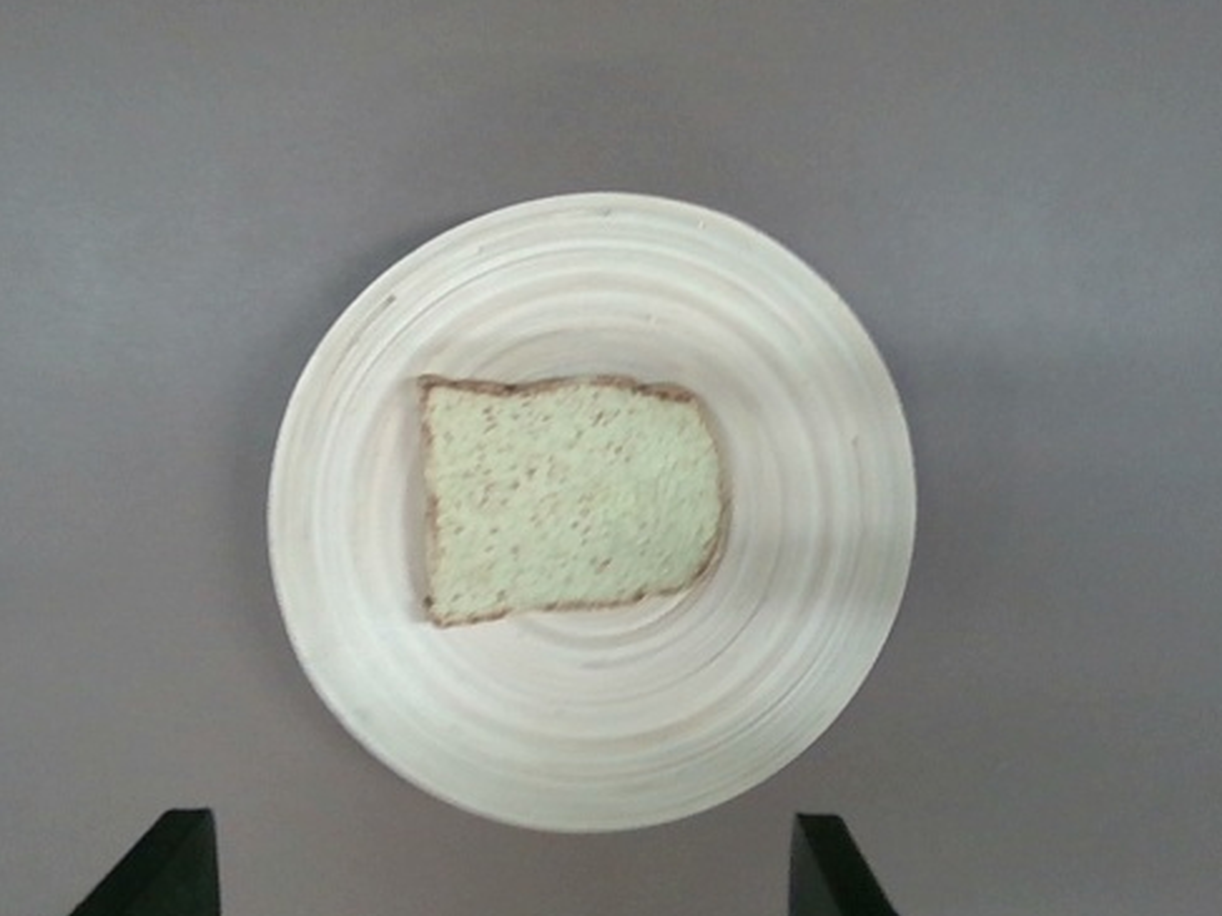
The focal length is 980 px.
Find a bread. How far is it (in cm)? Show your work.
Pixel: (575, 490)
Opposite edges: (426, 502), (725, 491)
Apparent span = √((725 - 426)² + (502 - 491)²) = 299 px
True span ≈ 14.1 cm
Distance = focal length · true span / apparent span = 980 · 14.1 / 299 = 46.2 cm
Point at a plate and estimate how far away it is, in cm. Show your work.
Pixel: (611, 718)
Opposite edges: (269, 511), (914, 511)
Apparent span = 914 - 269 = 645 px
True span ≈ 30.3 cm
Distance = focal length · true span / apparent span = 980 · 30.3 / 645 = 46.0 cm
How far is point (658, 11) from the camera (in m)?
0.455
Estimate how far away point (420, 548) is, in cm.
46.7
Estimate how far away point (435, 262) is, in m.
0.427
